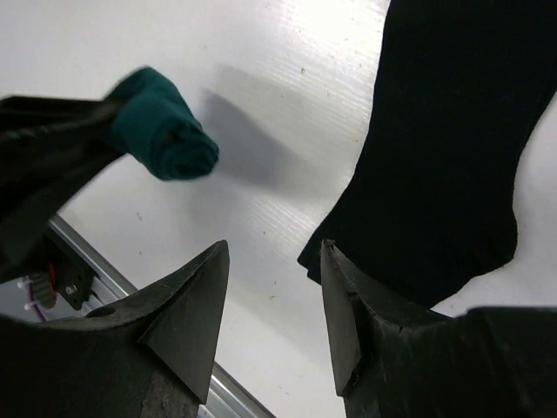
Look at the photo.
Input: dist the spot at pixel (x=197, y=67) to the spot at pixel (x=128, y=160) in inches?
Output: Just about 5.0in.
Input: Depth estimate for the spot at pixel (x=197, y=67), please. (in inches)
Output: Depth: 10.8in.
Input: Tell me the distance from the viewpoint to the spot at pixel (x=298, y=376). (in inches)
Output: I'd say 11.5in.
